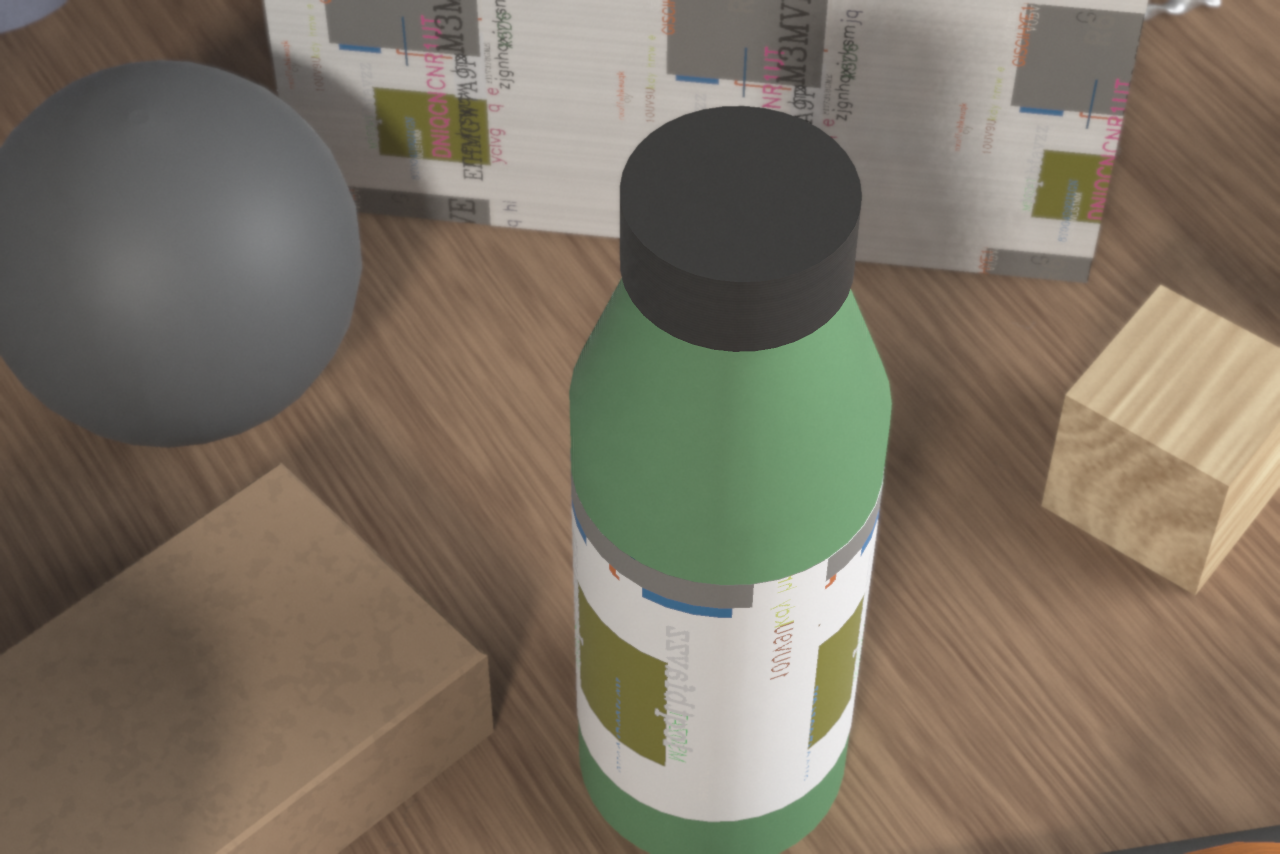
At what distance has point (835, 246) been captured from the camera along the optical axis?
0.307 metres

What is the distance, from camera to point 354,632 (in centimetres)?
40.1

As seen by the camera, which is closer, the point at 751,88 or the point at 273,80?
the point at 751,88

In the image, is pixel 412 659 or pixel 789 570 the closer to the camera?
pixel 789 570

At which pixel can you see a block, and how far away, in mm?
[1171, 439], 417 mm

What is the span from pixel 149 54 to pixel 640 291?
9.24 inches

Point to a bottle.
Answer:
(725,488)

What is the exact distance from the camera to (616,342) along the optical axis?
12.89 inches

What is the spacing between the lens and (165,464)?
0.452 meters

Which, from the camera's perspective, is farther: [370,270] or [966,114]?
[370,270]

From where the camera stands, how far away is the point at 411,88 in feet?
1.513

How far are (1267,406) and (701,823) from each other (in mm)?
119

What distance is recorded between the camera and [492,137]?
46.9 cm

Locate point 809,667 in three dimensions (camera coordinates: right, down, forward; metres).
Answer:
(0.024, 0.035, 0.363)

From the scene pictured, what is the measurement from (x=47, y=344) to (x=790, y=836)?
0.475 ft

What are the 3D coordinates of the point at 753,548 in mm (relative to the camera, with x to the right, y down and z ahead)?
(15, 16, 334)

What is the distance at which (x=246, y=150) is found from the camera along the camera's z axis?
0.414 meters

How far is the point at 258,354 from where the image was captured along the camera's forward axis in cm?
41.8

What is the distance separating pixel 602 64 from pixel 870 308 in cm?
7.0
